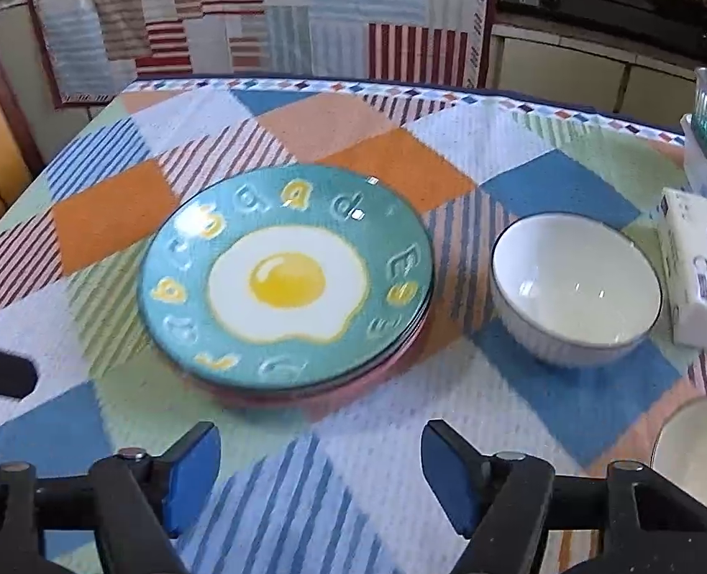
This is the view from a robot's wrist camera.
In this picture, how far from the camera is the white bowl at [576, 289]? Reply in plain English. The white bowl at [576, 289] appears at a camera distance of 36.1 cm.
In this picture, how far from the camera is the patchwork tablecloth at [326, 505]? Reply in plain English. The patchwork tablecloth at [326, 505] appears at a camera distance of 29.4 cm.
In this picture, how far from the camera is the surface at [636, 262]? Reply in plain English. The surface at [636, 262] appears at a camera distance of 34.2 cm.
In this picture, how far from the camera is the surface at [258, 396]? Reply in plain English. The surface at [258, 396] appears at a camera distance of 30.0 cm.
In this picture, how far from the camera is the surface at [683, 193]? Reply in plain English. The surface at [683, 193] appears at a camera distance of 40.5 cm.
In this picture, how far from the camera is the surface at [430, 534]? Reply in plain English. The surface at [430, 534] appears at a camera distance of 28.0 cm.
